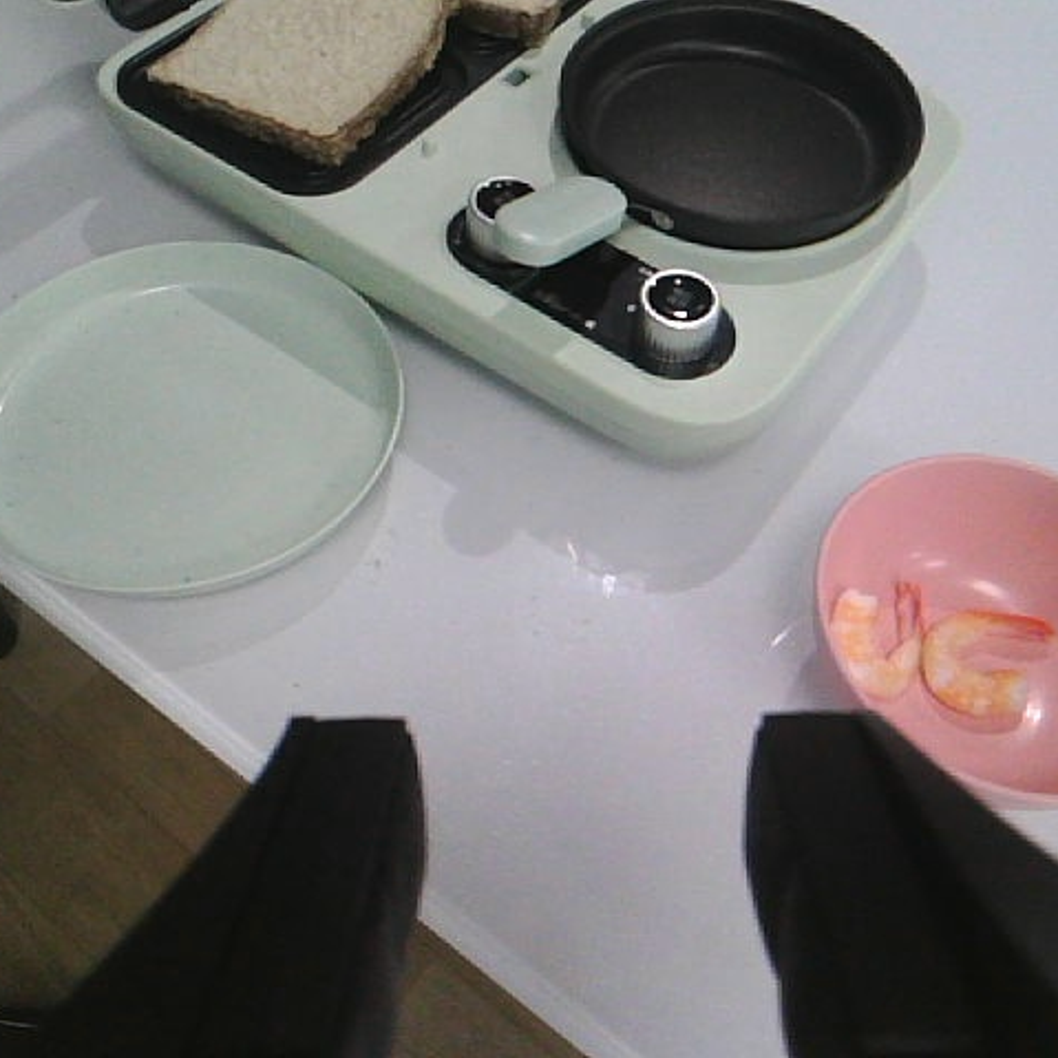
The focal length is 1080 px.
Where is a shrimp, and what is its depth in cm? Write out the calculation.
Pixel: (884, 676)
Opposite edges: (874, 597), (874, 694)
Apparent size = 694 - 597 = 97 px
True size ≈ 3.6 cm
Depth = focal length * true size / apparent size = 1080 * 3.6 / 97 = 40.1 cm
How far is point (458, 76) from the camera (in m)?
0.516
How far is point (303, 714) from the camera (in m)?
0.396
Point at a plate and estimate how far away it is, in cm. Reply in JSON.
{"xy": [162, 427], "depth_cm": 46.3}
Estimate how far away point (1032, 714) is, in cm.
40.7
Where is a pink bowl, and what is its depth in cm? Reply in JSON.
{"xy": [988, 533], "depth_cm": 42.4}
